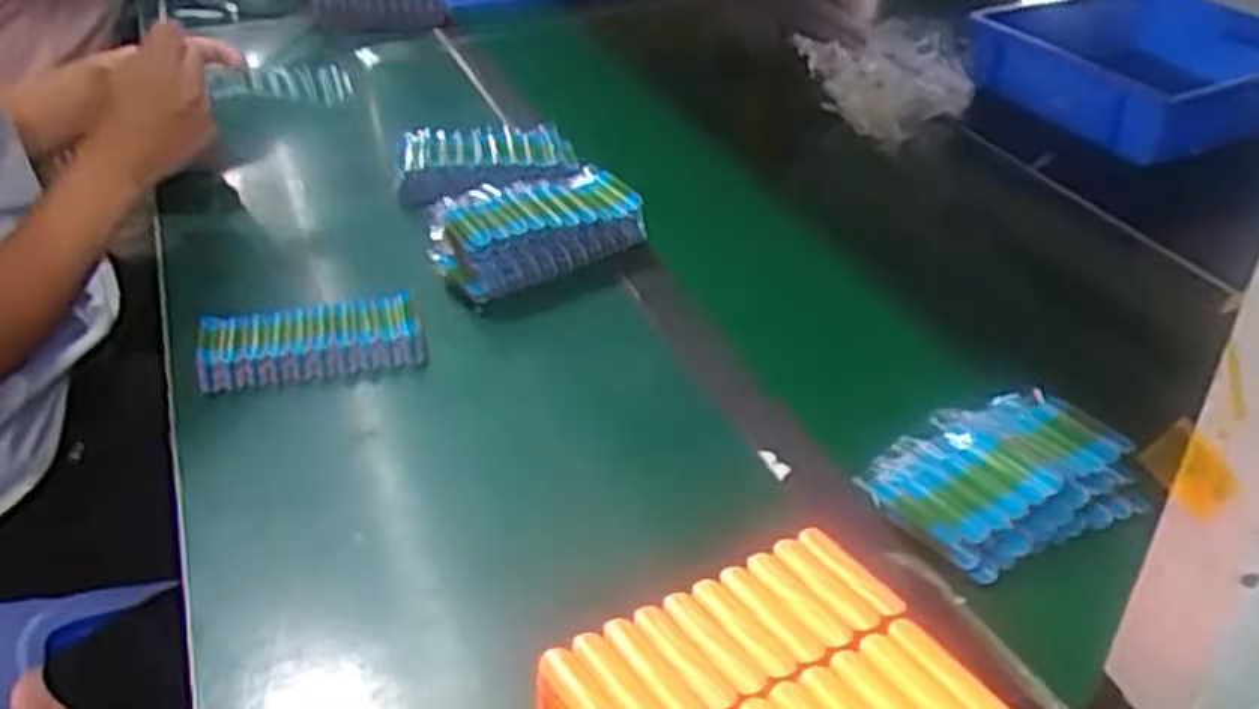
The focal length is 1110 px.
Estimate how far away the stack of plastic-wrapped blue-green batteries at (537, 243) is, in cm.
91.5
